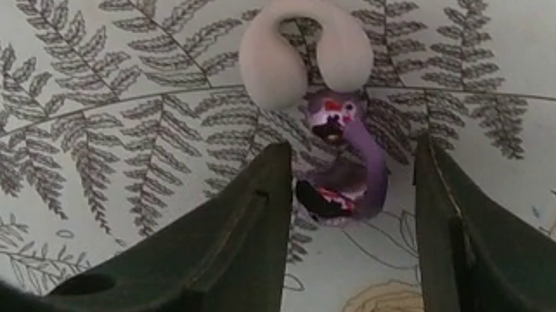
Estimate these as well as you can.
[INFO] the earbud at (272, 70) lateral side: left
